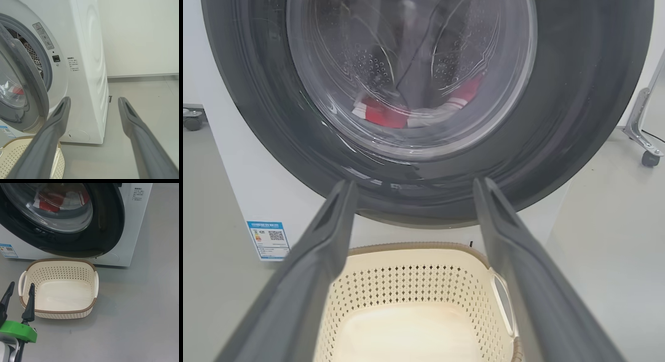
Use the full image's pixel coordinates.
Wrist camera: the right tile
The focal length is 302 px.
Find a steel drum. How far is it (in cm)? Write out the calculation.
Position in the image: (360, 54)
Opposite edges: (288, 43), (534, 43)
Size in the image = 534 - 288 = 246 px
Real size: about 31.5 cm
Distance = focal length * real size / size in the image = 302 * 31.5 / 246 = 38.7 cm
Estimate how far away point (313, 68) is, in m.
0.406
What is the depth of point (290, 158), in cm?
39.4
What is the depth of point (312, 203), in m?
0.475
